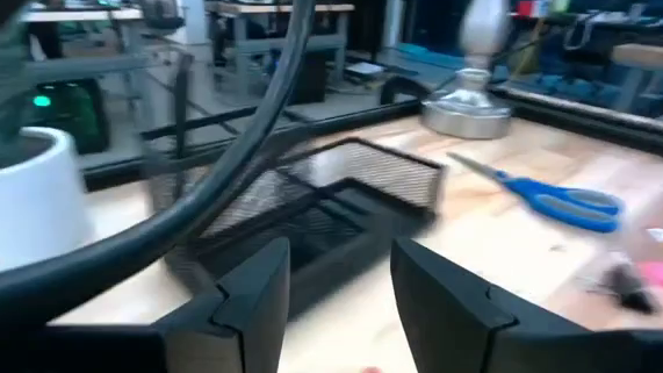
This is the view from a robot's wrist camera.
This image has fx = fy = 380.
> What lateral offset do the fingertips have to make up to be aligned with the blue-handled scissors, in millimetres? Format: JSON Count left as positive.
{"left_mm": -263}
> Report the depth value at the blue-handled scissors. I need it in millimetres. Format: JSON
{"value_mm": 367}
